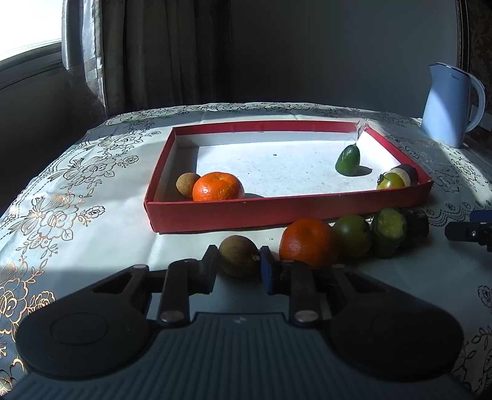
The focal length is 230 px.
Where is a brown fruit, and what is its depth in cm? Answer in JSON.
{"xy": [185, 184], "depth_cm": 22.0}
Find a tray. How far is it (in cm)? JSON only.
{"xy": [282, 163], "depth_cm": 29.7}
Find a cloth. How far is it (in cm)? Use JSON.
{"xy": [79, 225], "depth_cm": 19.9}
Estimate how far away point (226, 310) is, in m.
0.137
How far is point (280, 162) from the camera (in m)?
0.301
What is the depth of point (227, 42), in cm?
110.7
